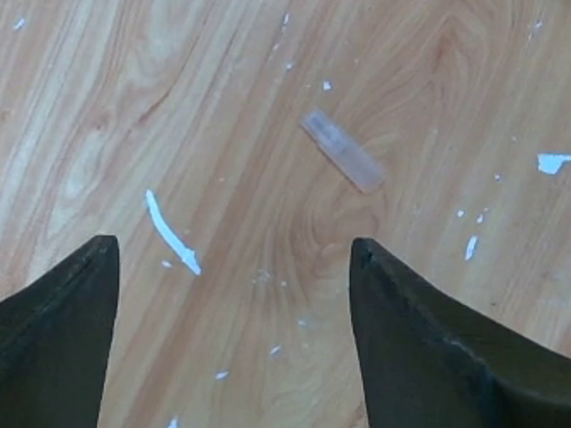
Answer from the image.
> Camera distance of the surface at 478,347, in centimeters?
8.9
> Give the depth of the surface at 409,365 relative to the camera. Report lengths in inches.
3.9
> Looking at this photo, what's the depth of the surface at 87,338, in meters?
0.121
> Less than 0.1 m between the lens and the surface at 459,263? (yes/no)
No.
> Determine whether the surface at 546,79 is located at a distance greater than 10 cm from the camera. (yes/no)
Yes.
